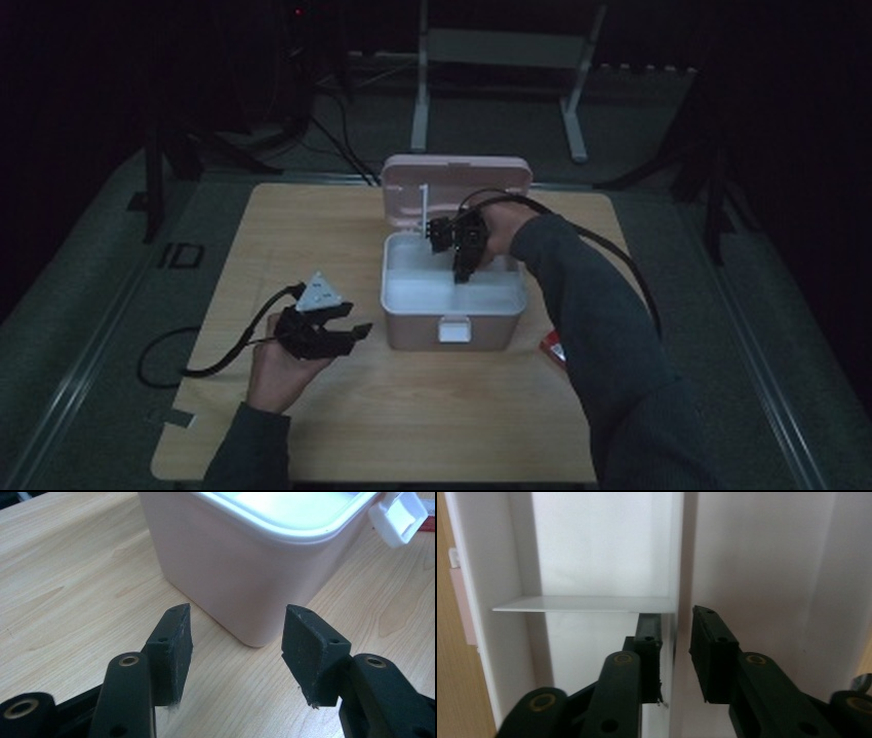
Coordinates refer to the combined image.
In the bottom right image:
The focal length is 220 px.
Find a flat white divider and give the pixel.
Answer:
(585, 604)

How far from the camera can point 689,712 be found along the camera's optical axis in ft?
0.438

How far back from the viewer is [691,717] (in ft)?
0.443

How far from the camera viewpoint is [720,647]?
0.071 m

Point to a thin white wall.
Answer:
[676, 558]

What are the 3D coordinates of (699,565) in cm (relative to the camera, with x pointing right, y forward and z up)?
(2.2, 11.0, 2.5)

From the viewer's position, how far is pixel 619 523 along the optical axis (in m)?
0.103

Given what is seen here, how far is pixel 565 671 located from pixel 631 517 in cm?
8.6

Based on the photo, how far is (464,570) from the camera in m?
0.081

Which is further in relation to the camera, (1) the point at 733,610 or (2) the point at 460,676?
(2) the point at 460,676

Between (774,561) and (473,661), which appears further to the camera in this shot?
(473,661)

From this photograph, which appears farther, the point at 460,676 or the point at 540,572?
the point at 460,676

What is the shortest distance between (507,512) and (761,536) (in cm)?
11.8

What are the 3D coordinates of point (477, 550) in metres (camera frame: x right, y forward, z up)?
(-0.067, 0.084, 0.024)

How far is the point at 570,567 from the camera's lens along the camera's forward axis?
0.109 metres

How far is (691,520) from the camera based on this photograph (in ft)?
0.340

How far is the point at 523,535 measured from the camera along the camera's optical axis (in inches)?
4.12

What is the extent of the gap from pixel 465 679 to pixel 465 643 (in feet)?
0.139

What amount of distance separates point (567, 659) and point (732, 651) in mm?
90
